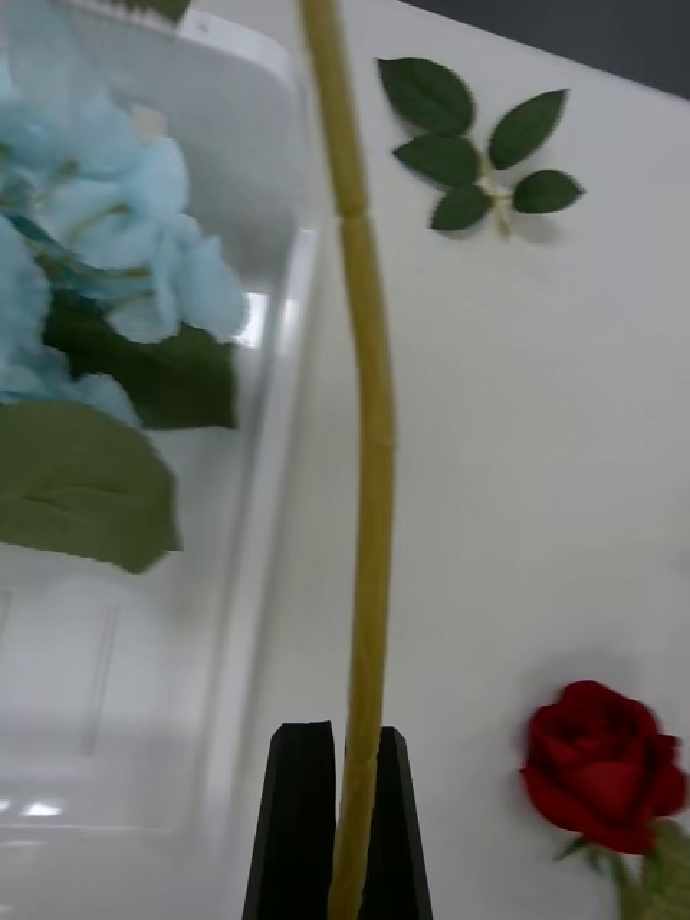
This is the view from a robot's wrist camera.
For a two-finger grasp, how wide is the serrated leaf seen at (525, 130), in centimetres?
2.9cm
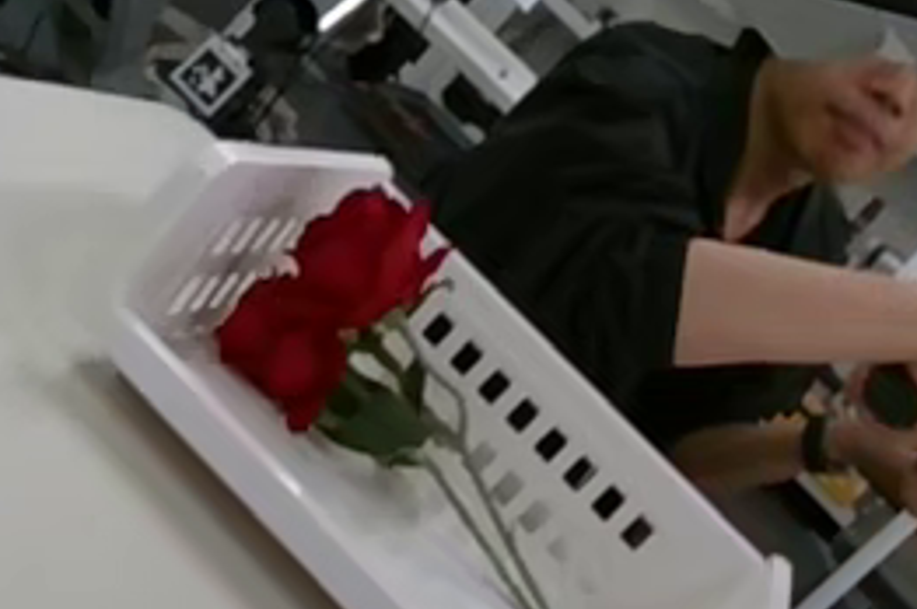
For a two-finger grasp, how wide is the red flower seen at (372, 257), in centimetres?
7.6cm
